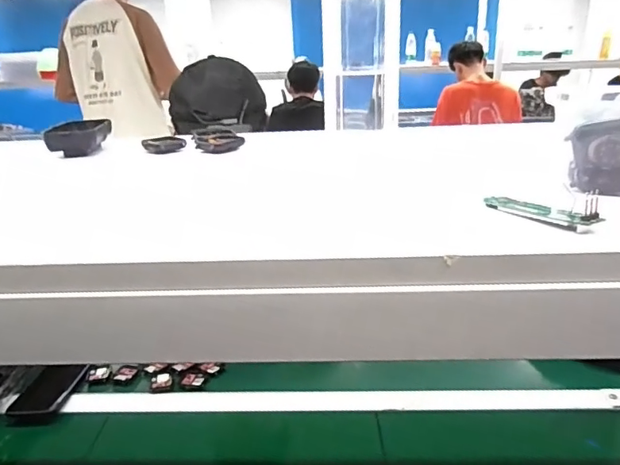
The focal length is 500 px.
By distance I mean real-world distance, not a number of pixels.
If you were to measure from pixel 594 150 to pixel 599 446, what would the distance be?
65.4cm

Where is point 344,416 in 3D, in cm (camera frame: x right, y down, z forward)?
(5.2, 27.8, 75.0)

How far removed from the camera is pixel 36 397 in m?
0.787

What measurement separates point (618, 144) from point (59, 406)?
0.809 metres

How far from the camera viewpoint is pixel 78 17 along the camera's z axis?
1943 mm

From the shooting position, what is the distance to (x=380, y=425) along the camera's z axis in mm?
721

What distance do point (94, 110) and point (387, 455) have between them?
182.5 centimetres

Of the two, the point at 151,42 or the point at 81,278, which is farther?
the point at 151,42

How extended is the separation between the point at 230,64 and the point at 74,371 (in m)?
0.611

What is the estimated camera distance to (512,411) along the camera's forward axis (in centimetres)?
75.0

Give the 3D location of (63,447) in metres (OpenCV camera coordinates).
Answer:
(-0.355, 0.311, 0.718)

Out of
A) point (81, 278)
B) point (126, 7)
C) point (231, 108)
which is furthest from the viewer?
point (126, 7)

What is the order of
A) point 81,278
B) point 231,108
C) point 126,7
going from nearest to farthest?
1. point 81,278
2. point 231,108
3. point 126,7

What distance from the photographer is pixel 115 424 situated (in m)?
0.746

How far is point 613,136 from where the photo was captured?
293 mm

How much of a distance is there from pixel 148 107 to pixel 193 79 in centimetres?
125.5

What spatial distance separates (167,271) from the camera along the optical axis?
0.246 m

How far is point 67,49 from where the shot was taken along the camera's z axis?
1965 millimetres

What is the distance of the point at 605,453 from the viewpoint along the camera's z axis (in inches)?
30.29

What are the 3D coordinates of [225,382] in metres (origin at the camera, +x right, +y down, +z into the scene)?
(-0.142, 0.253, 0.836)

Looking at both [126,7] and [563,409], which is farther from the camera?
[126,7]

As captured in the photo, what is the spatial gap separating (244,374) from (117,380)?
0.209 m

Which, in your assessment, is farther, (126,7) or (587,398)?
(126,7)
